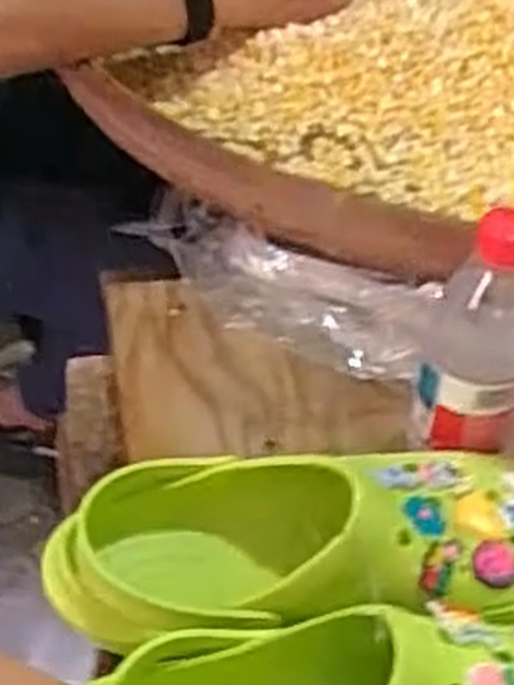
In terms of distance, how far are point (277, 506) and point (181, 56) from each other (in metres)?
0.50

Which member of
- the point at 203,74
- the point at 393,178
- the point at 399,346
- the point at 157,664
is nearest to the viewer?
the point at 157,664

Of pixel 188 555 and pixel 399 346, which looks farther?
pixel 399 346

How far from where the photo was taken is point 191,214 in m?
0.83

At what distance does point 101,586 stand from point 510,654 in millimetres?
205

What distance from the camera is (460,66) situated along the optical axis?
0.96 metres

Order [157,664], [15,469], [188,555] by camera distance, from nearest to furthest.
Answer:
[157,664]
[188,555]
[15,469]

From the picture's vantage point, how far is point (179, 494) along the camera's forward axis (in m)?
0.62

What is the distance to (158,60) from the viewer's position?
977mm

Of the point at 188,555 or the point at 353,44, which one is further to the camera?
the point at 353,44

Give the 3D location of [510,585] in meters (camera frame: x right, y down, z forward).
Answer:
(0.130, 0.125, 0.551)

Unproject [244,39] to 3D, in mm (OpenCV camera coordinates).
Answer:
(-12, -266, 979)

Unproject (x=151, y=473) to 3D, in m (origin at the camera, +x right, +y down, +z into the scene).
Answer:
(-0.058, 0.072, 0.587)

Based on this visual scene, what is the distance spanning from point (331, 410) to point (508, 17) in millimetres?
439

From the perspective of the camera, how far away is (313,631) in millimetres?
512

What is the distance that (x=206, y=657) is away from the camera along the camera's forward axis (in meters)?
0.52

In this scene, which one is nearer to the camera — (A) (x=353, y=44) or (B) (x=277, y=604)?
(B) (x=277, y=604)

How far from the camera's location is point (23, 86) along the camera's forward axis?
1118 mm

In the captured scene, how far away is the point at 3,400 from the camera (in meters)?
1.59

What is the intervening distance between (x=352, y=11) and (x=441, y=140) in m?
0.20

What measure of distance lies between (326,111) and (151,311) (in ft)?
0.85

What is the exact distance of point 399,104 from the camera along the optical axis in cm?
93.2

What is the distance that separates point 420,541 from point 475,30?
22.61 inches
